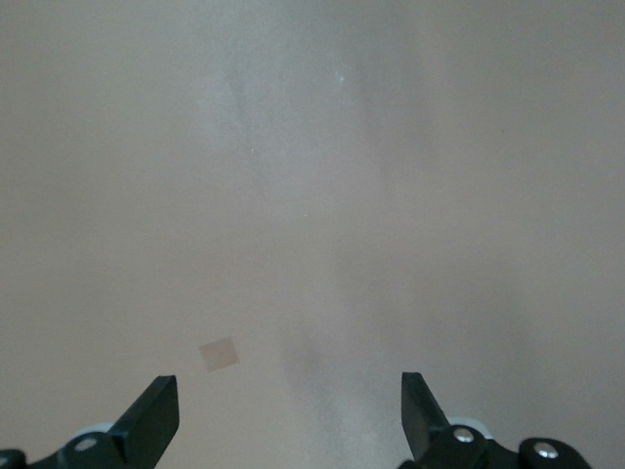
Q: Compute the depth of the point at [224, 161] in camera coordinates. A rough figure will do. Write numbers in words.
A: Twelve inches.
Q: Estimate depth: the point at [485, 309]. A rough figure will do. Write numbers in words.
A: Twelve inches.
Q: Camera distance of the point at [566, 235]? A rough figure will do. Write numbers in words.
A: Eleven inches.
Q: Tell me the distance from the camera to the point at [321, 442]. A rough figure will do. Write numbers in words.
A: Twelve inches.
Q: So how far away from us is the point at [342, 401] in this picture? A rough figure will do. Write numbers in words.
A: Twelve inches.
